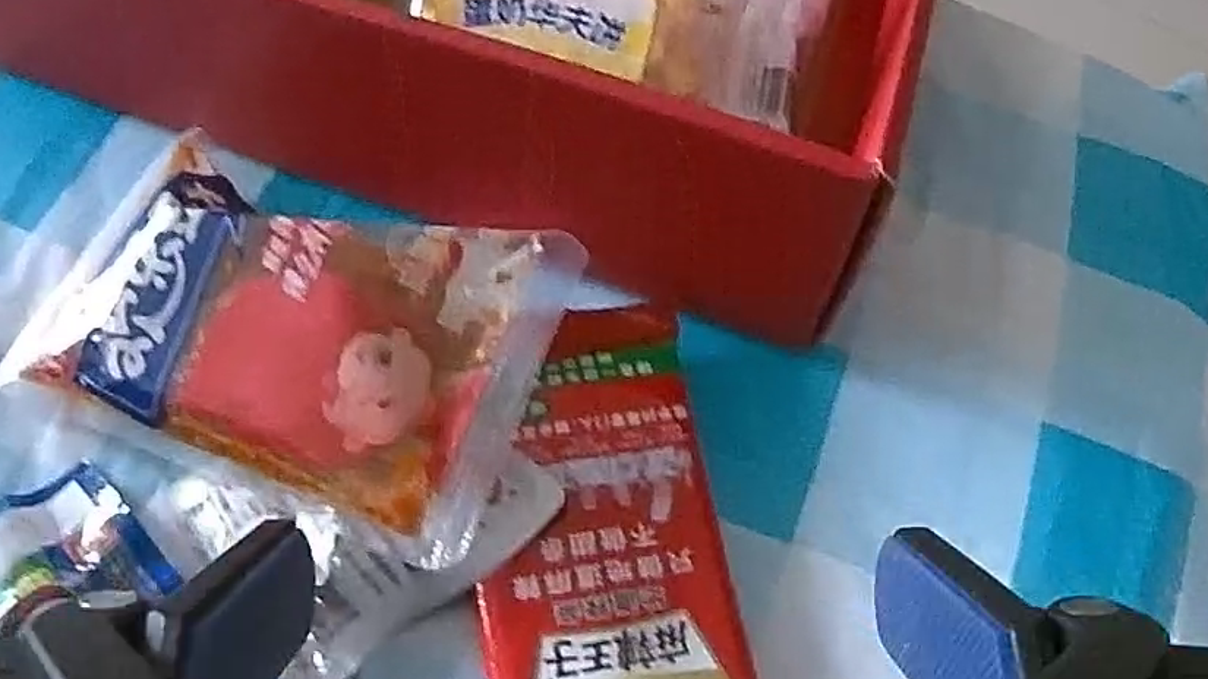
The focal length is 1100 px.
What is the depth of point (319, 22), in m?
0.240
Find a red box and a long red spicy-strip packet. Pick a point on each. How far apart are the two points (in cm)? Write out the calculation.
Red box: pixel (732, 220), depth ≈ 24.4 cm
Long red spicy-strip packet: pixel (620, 669), depth ≈ 22.4 cm
Difference across the image ≈ 10.0 cm
Depth difference = 24.4 − 22.4 = 2.0 cm
Total distance = √(difference across the image² + depth difference²) = √(10.0² + 2.0²) = 10.2 cm
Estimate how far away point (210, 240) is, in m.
0.247
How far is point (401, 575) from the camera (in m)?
0.231
